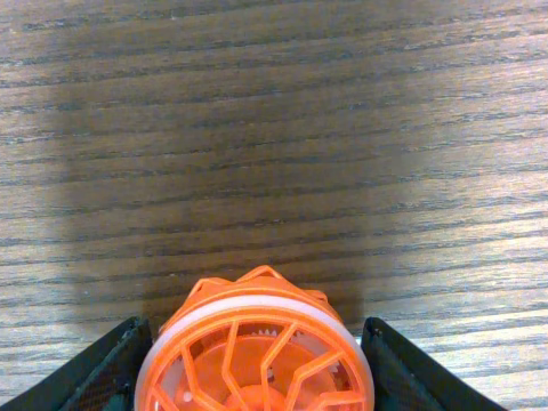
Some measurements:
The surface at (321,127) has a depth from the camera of 3.6 inches.
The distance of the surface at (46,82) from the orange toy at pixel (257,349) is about 3.0 inches.
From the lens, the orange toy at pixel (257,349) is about 3.0 inches away.
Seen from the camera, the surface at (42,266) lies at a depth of 3.6 inches.
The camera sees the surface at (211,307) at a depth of 3.0 inches.
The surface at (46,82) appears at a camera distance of 3.3 inches.
